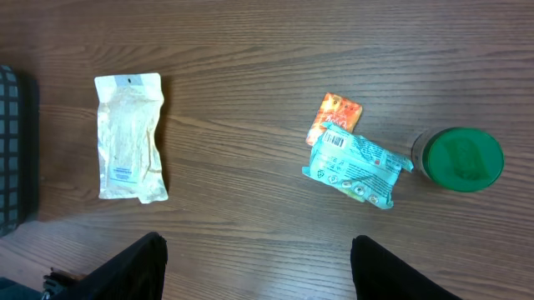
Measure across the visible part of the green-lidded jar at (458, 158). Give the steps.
Actual size ≈ 6.4 cm
Edge pixels: (458, 127), (458, 191)
Apparent size = 191 − 127 = 64 px
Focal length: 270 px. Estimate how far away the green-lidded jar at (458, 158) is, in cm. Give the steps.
Depth = focal length × actual size / apparent size = 270 × 6.4 / 64 = 27.0 cm
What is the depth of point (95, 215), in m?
0.55
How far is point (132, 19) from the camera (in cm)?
49.3
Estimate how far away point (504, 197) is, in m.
0.33
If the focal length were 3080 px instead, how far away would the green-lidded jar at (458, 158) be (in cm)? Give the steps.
Depth = focal length × actual size / apparent size = 3080 × 6.4 / 64 = 308.0 cm
